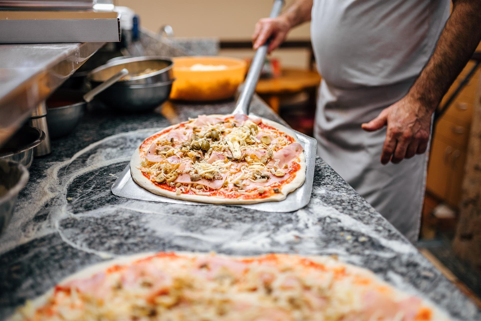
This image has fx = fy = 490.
How far into the scene is the metal tray located at (276, 207), counting from the camera? Use a full sentence.
=> The metal tray located at (276, 207) lies at roughly 85.3 cm from the camera.
What is the distance between the camera and the uncooked pizza located at (221, 160)? Use a full sentence.
=> The z-distance from the camera to the uncooked pizza located at (221, 160) is 97.3 cm.
How much does the uncooked pizza located at (221, 160) measure along its longest side? Use a full sentence.
=> The actual length of the uncooked pizza located at (221, 160) is close to 34.9 cm.
Give me the depth of the orange plastic tub located at (207, 77). Use a full sentence.
=> From the viewpoint of this photo, the orange plastic tub located at (207, 77) is 140.5 cm away.
